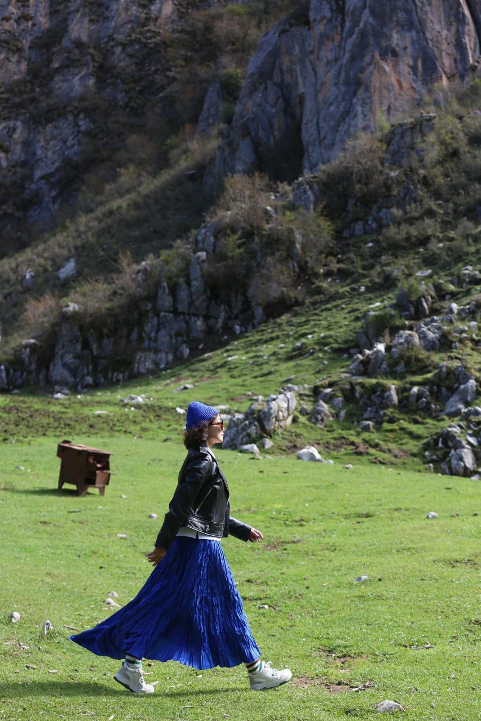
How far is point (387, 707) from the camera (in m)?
5.508
